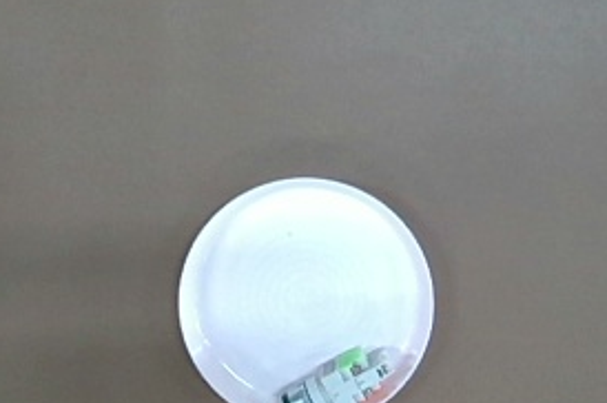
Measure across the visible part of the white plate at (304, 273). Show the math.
Real size ≈ 18.4 cm
Edges: (180, 304), (433, 304)
Size in pixels = 433 − 180 = 253 px
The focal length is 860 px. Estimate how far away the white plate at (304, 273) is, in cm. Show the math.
Distance from the camera = focal length × real size / size in pixels = 860 × 18.4 / 253 = 62.5 cm
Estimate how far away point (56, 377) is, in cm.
64.3
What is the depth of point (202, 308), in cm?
62.9
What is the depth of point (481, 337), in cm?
63.5
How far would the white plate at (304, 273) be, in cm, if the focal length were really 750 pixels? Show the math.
Distance from the camera = focal length × real size / size in pixels = 750 × 18.4 / 253 = 54.5 cm
